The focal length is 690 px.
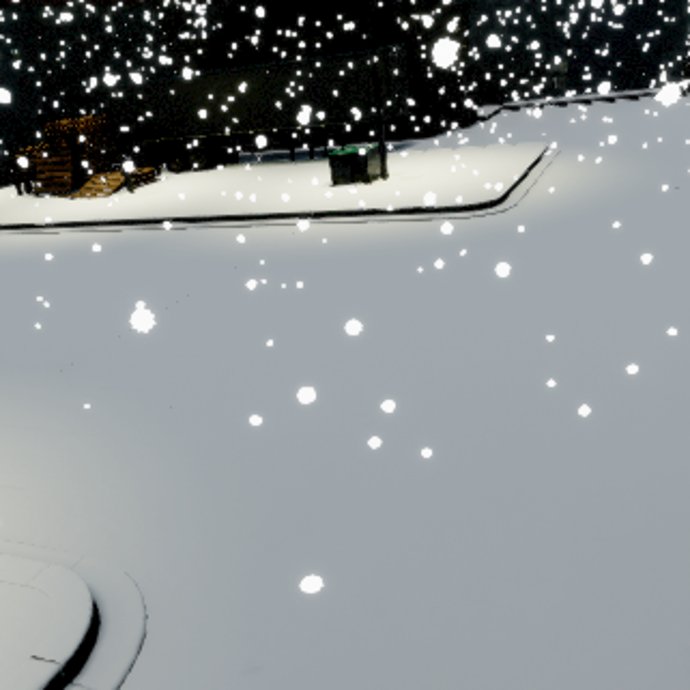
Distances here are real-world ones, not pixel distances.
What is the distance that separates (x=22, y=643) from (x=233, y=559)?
199 centimetres

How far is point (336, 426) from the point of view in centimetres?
900

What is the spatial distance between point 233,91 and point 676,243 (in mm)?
25487

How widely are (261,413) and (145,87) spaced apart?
3131 cm

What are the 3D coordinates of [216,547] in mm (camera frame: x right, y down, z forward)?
(-1327, 2116, 6859)

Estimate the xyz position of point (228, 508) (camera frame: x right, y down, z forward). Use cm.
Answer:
(-129, 186, 750)

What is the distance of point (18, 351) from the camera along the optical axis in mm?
13561

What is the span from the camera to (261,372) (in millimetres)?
11045

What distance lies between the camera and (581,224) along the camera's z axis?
56.0 feet

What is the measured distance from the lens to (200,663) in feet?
17.6

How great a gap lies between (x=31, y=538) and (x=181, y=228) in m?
16.3

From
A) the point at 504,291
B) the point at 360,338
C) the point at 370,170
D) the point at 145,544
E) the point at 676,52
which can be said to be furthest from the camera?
the point at 676,52

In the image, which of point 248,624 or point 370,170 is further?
point 370,170

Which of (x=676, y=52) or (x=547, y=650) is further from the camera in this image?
(x=676, y=52)

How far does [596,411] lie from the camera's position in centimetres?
850

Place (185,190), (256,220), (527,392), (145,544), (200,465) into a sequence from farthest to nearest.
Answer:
(185,190) → (256,220) → (527,392) → (200,465) → (145,544)

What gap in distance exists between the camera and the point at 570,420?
8.38 m

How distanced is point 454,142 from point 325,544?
29124 mm

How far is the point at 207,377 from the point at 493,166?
16.4 meters

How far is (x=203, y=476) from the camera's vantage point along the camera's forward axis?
8.25 metres

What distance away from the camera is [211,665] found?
5316 mm

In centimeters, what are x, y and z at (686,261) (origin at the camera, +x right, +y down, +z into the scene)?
(657, -147, 1352)
